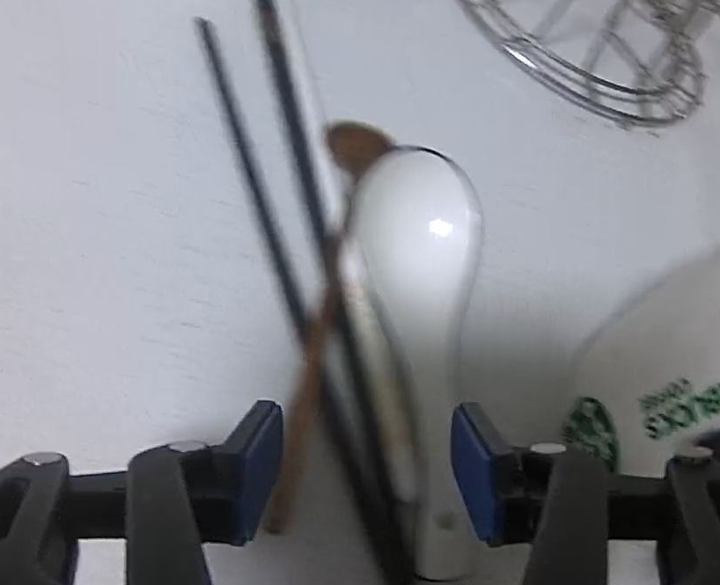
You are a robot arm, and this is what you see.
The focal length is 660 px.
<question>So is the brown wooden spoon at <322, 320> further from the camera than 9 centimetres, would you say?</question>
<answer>yep</answer>
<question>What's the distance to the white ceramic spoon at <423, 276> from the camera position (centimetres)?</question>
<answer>22.7 centimetres</answer>
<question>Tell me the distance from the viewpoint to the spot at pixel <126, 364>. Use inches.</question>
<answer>7.3 inches</answer>
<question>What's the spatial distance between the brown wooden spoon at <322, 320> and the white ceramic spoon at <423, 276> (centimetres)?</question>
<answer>4.1 centimetres</answer>
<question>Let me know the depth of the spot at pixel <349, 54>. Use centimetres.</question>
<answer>26.9 centimetres</answer>
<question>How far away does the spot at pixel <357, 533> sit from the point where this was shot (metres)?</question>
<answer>0.183 metres</answer>
